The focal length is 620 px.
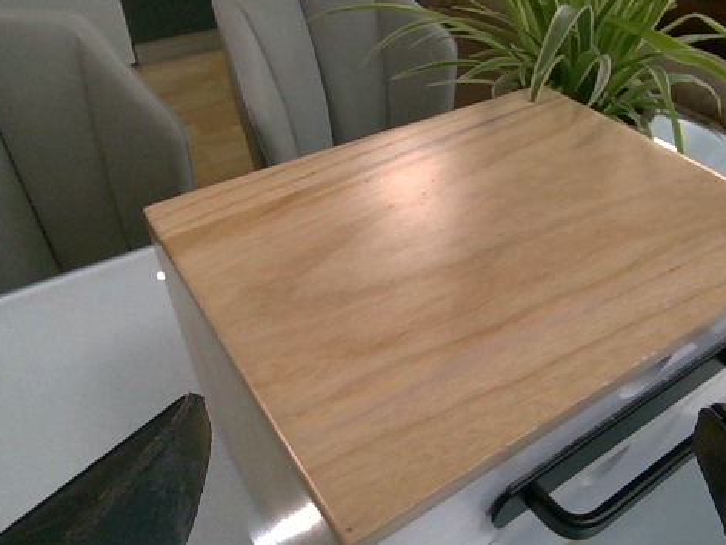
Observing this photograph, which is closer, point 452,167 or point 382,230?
point 382,230

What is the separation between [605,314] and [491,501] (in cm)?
10.8

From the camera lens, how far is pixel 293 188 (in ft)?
1.309

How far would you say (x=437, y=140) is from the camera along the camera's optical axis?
0.449 metres

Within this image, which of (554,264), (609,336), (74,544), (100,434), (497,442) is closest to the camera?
(74,544)

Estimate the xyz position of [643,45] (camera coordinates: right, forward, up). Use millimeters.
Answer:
(276, 594, 223)

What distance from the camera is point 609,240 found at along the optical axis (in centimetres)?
34.9

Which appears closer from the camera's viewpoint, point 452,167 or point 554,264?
point 554,264

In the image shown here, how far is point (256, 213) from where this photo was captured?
37.8 centimetres

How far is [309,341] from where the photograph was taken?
0.292 meters

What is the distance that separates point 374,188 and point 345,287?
0.099m

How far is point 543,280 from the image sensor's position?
323 millimetres

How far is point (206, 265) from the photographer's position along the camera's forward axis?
340 mm

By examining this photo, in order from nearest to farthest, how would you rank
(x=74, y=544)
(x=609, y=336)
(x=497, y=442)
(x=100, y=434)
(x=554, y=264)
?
(x=74, y=544)
(x=497, y=442)
(x=609, y=336)
(x=554, y=264)
(x=100, y=434)

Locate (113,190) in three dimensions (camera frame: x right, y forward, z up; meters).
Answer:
(-0.389, 0.980, 0.128)

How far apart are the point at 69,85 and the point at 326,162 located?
2.095ft

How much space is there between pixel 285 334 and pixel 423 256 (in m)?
0.093

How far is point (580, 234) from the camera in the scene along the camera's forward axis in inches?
13.97

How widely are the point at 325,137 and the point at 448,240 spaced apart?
82.9cm

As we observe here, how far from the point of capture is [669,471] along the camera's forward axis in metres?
0.295

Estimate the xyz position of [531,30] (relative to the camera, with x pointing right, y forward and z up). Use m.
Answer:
(0.167, 0.604, 0.239)

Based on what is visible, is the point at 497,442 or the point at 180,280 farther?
the point at 180,280

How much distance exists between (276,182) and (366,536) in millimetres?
248
